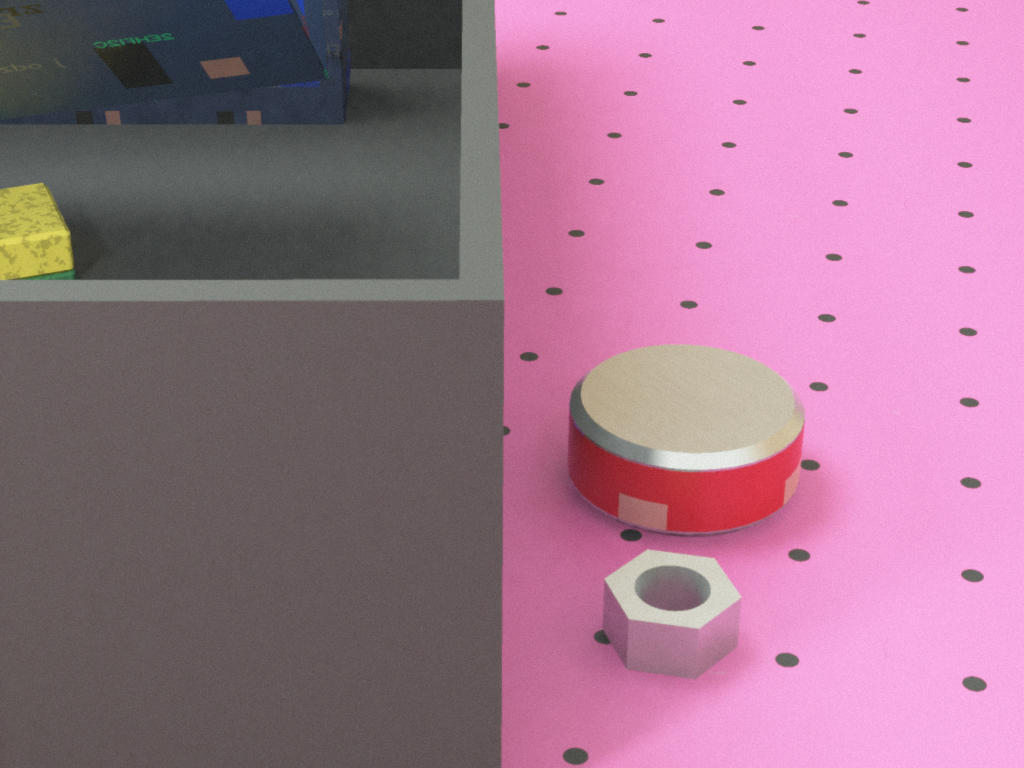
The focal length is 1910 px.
**Question:** In terms of distance from the camera, by what margin does the can seen at (x=685, y=440) exceed the spot at pixel (x=126, y=510), in cm?
**Answer:** about 17.1 cm

**Question:** Could you estimate how far the nut seen at (x=671, y=632) is from the camera, in cm?
**Answer:** about 59.7 cm

**Question:** Please verify whether the lens is less than 110 cm from the spot at pixel (x=70, y=741). (Y/N)
**Answer:** Y

